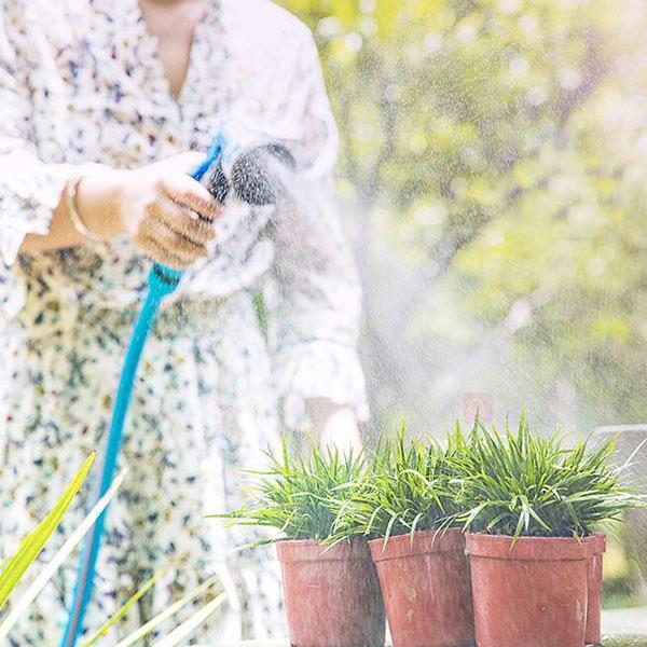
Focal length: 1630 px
<question>Tell me the width of the terracotta pot at (331, 594) in the real world. (Unit: feet)</question>
<answer>0.4 feet</answer>
<question>What size is the gold bracelet at (77, 215) along its longest edge, in feet?</question>
<answer>0.2 feet</answer>
